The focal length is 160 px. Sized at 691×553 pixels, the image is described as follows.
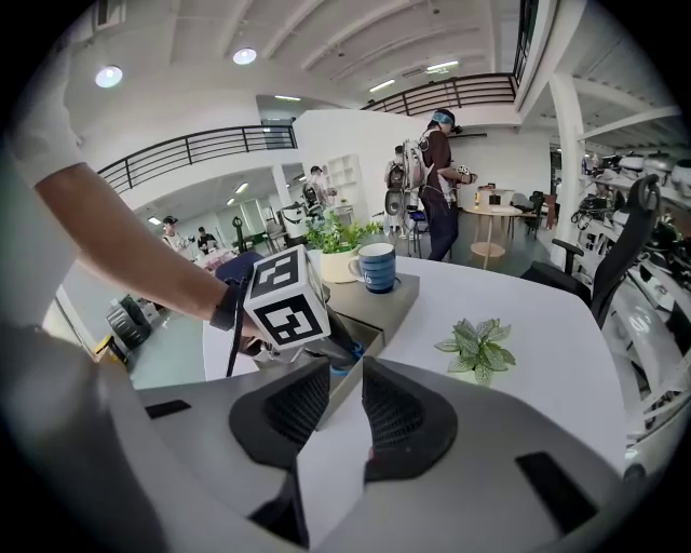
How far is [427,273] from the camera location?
45.3 centimetres

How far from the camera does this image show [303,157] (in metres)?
4.133

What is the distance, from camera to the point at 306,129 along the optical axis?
3527 mm

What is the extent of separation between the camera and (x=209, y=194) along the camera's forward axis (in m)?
4.017

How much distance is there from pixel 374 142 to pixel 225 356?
13.219 ft

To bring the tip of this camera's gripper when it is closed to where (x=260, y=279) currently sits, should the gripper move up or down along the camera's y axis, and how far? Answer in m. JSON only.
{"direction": "up", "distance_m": 0.053}

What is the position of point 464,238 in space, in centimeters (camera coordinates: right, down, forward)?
(212.3, -73.3, 251.4)

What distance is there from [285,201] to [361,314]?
5.080 metres

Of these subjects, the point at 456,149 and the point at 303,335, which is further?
the point at 456,149

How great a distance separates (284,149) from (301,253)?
5608 millimetres

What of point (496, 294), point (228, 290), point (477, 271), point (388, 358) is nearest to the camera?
point (228, 290)

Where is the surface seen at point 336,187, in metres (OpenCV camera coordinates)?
(-0.258, -2.358, 3.880)

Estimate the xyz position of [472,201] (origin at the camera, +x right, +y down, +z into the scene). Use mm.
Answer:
(3836, -2364, 3977)

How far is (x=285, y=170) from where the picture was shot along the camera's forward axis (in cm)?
472.6

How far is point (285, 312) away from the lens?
14.3cm

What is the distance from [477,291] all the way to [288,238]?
14.840ft

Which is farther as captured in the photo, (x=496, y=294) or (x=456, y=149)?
(x=456, y=149)

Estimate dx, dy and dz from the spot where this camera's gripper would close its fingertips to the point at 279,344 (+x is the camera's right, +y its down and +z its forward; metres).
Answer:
(-0.064, 0.016, 0.053)

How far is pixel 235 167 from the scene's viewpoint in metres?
3.222

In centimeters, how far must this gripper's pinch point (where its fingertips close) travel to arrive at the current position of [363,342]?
19.1

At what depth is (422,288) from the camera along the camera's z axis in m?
0.395

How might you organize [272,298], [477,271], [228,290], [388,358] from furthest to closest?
1. [477,271]
2. [388,358]
3. [228,290]
4. [272,298]

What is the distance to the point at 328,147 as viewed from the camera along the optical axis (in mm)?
3469

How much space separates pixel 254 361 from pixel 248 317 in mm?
162

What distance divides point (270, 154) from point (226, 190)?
2167 millimetres

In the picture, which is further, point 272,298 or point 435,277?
point 435,277

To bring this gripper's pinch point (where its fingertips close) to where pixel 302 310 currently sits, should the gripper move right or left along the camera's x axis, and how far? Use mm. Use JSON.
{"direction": "left", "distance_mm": 33}
